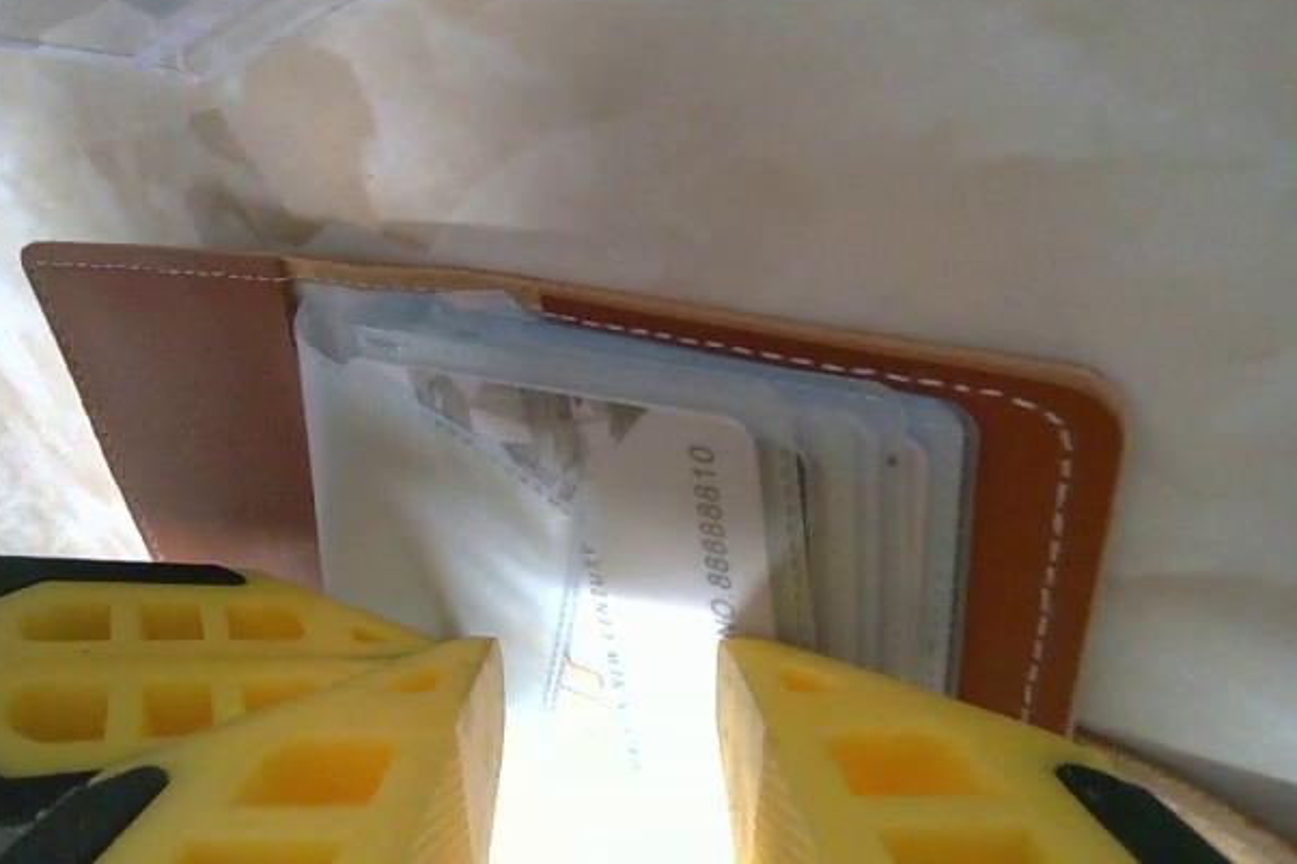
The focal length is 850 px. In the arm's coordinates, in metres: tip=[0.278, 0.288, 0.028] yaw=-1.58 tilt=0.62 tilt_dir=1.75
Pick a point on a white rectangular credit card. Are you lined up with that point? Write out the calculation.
White rectangular credit card: at (651, 522)
Spot straight below the gripper: (646, 636)
Gap right in the image ≈ -0.001 m
Gap up in the image ≈ 0.017 m
Image right, in the arm's axes = (cos(yaw), sin(yaw)) = (cos(-1.58), sin(-1.58)) = (-0.009, -1.000)
Image up, in the arm's axes = (-sin(yaw), cos(yaw)) = (1.000, -0.009)
Move = gap right · image right + gap up · image up = -0.001 · (-0.009, -1.000) + 0.017 · (1.000, -0.009) = (0.017, 0.001) m
Target = tip + move = (0.278, 0.288) + (0.017, 0.001) = (0.295, 0.289) m
Length of the move = √(0.017² + 0.001²) = 0.017 m
Lined up (within 0.02 m)? 0.017 < 0.02, so yes
